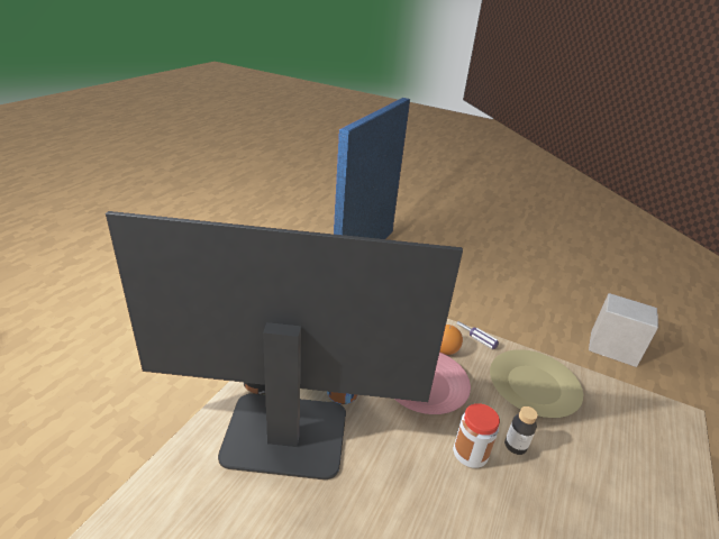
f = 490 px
Q: What is the distance between the camera and the monitor near (303, 317)?
A: 29.9 inches.
Q: How far is the plate near (536, 383) from me, looking through this camera?
A: 42.9 inches.
Q: Which of the point at (353, 219) and the bottle near (521, 431) is the camera farther from?
A: The point at (353, 219).
Q: Which has more distance from the camera: the point at (572, 354) or the jar near (476, 435)?
A: The point at (572, 354).
Q: The point at (199, 390) is further than the point at (154, 503) by how much?
A: 40.0 inches.
Q: What's the depth to the point at (247, 298)?
A: 29.4 inches.
Q: I'd like to know the distance between the point at (154, 503) and the plate near (536, 383).
A: 31.4 inches.
Q: Please tell me whether the point at (42, 253) or the point at (420, 257) is farther from the camera.
A: The point at (42, 253).
